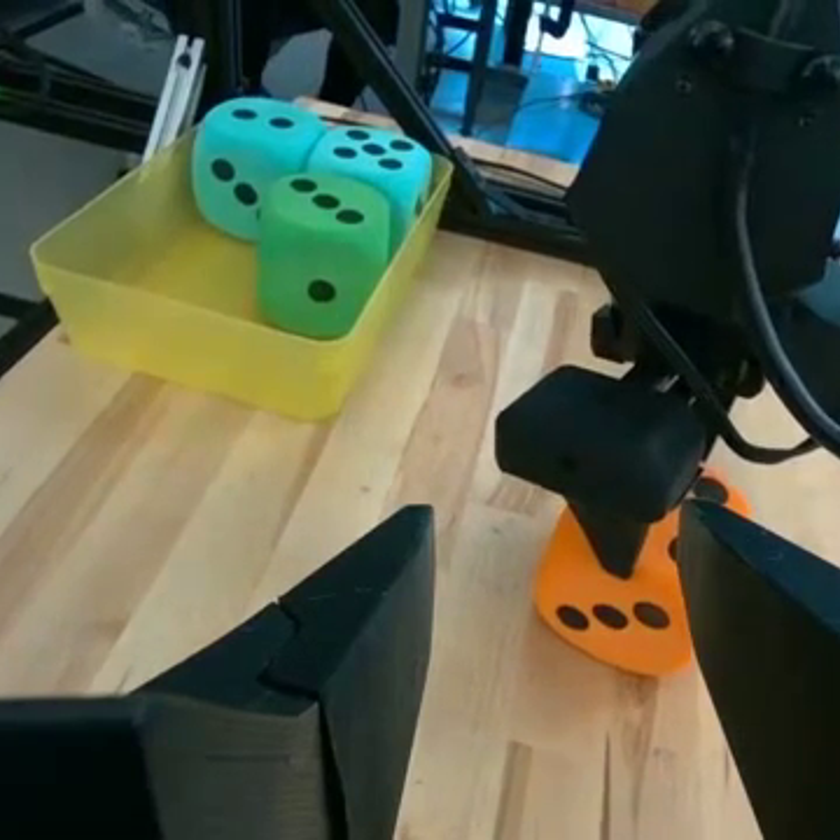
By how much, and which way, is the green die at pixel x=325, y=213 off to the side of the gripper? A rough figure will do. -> left: 12 centimetres
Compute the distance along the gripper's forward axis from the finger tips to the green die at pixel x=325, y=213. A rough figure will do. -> around 37 centimetres
